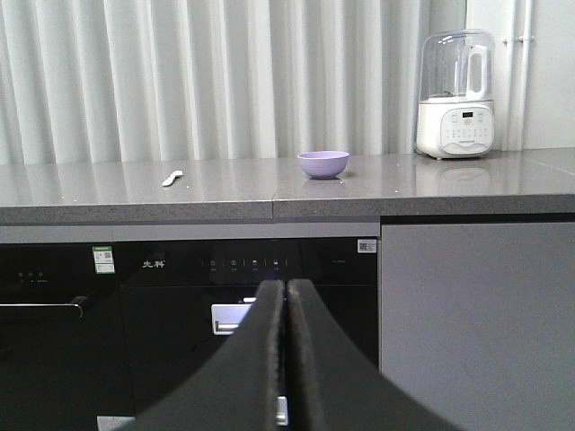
- From this vantage point, how far off is the spot at pixel x=273, y=106?
A) 236.4 cm B) 152.1 cm C) 570.6 cm D) 367.3 cm
- B) 152.1 cm
- Give me the range from the camera to the spot at pixel x=260, y=384.
A) 7.0 cm B) 10.8 cm
- A) 7.0 cm
- the camera and the spot at pixel x=20, y=259 less than 230 cm apart?
A) No B) Yes
- B) Yes
- How far off is the spot at pixel x=542, y=324 from whoever took this picture?
A) 96.7 cm B) 271.1 cm C) 161.9 cm D) 453.9 cm
- A) 96.7 cm
- please estimate depth for the spot at pixel x=144, y=270
A) 59.5 cm B) 101.8 cm
- B) 101.8 cm
- What's the distance to the spot at pixel x=424, y=210 from the camera position?
A) 91.8 cm B) 63.0 cm C) 29.7 cm D) 43.3 cm
- A) 91.8 cm
